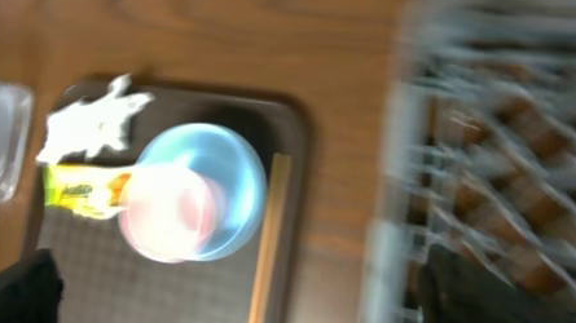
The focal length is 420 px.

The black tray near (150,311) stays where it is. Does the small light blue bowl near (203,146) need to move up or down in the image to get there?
down
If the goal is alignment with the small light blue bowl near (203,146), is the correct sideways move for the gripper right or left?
left
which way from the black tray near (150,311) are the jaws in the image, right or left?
right
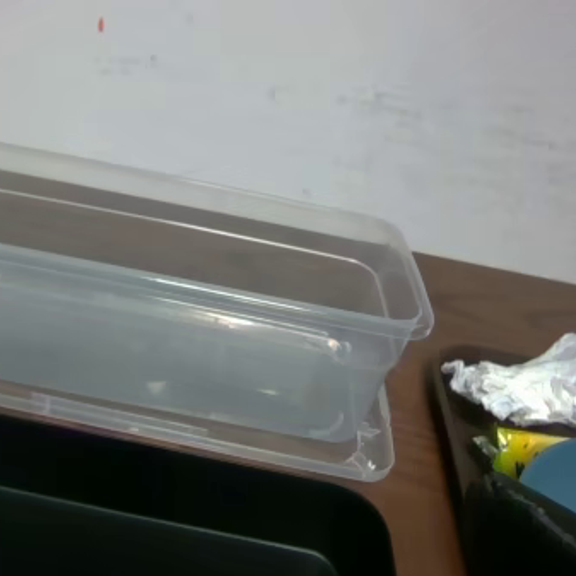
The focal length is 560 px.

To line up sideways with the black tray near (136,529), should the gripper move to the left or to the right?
left
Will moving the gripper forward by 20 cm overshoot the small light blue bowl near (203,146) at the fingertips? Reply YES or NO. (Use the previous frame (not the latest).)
NO
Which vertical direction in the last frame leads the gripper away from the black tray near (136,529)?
up
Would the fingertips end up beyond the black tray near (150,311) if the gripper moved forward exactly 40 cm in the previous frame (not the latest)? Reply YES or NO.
YES
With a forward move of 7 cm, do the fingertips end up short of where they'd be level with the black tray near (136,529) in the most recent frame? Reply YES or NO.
YES
